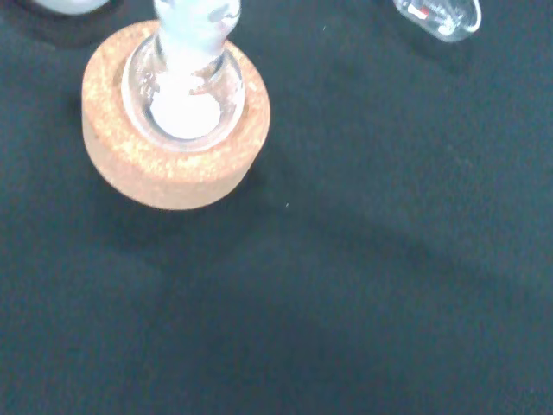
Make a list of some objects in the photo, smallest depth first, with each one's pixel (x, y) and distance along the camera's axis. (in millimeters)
- clear glass vial: [182, 89]; 207 mm
- round cork ring: [149, 174]; 207 mm
- white round object: [181, 114]; 214 mm

